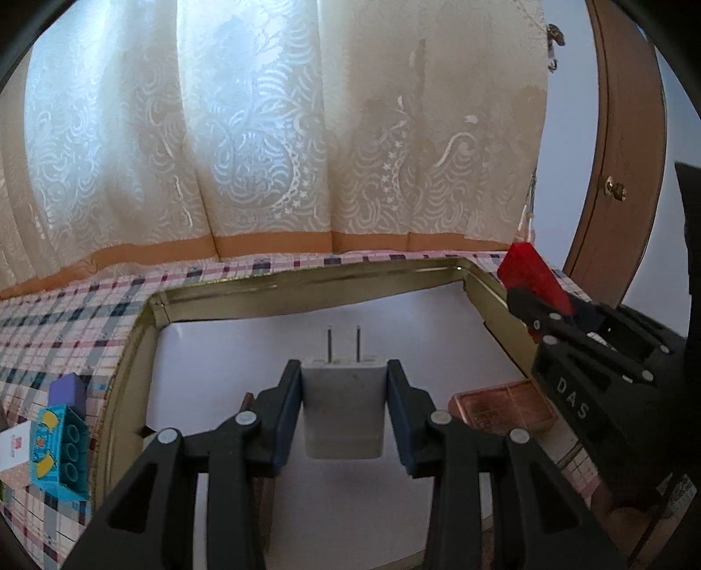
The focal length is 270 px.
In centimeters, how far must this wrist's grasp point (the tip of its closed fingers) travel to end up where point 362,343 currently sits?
7.7

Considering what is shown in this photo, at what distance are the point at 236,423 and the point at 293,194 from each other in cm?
26.2

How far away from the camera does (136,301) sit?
241mm

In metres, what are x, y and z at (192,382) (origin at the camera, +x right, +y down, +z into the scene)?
(-0.105, 0.057, 0.160)

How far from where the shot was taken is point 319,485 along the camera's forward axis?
0.388 ft

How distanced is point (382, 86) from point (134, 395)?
349 mm

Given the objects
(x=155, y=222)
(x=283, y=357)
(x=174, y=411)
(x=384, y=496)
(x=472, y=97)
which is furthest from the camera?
(x=155, y=222)

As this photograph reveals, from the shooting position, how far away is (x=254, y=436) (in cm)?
6.9

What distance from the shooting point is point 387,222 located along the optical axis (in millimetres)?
328

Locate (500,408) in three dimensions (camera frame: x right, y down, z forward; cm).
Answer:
(10.0, 6.9, 13.9)

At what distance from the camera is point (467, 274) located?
24.3 centimetres

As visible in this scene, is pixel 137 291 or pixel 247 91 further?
pixel 137 291

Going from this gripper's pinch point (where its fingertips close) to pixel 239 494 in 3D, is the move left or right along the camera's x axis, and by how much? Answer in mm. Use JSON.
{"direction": "left", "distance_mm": 23}

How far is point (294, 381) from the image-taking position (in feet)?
0.322

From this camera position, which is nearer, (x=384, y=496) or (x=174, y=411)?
(x=384, y=496)

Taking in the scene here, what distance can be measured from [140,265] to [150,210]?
8.5 centimetres

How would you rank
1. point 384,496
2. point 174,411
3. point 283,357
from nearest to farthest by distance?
point 384,496, point 174,411, point 283,357

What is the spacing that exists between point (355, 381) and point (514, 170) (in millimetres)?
376

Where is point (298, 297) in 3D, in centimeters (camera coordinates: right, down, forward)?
(-3.7, -0.3, 21.9)

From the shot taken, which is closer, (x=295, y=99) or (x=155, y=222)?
(x=295, y=99)

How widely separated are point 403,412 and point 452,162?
0.308 metres

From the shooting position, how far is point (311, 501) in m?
0.110

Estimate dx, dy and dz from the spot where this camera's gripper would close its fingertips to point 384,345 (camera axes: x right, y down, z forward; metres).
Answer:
(0.032, 0.000, 0.074)

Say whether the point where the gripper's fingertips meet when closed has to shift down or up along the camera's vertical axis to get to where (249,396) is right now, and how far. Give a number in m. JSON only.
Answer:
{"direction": "down", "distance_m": 0.023}

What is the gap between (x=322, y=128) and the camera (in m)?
0.239

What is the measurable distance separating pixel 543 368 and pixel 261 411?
0.104 metres

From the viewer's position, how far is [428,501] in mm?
111
